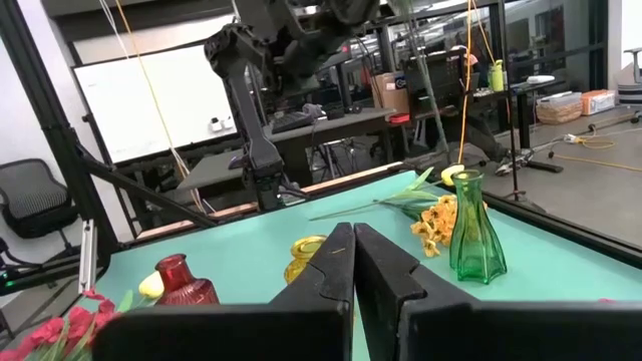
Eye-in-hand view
- Suppose a caption reads 'the green vase near 477,262 appears on the right side of the red vase near 188,290'. Is the caption correct?
- yes
- If the green vase near 477,262 is dragged toward the red vase near 188,290, which side of the green vase near 477,262 leads, right or left?
- left
